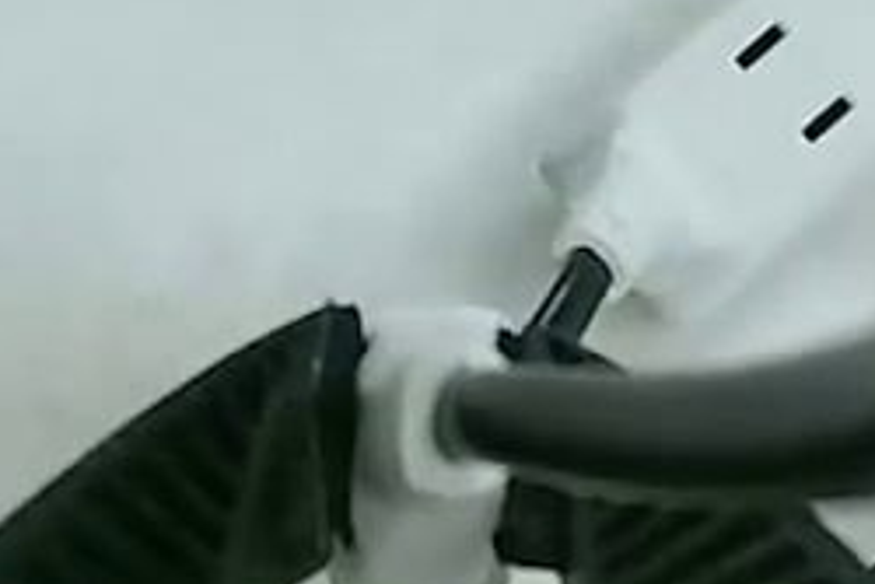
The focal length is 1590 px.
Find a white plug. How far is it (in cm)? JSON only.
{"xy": [796, 92], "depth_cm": 19.1}
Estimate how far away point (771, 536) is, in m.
0.102
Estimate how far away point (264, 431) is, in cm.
11.6
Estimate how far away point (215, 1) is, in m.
0.246
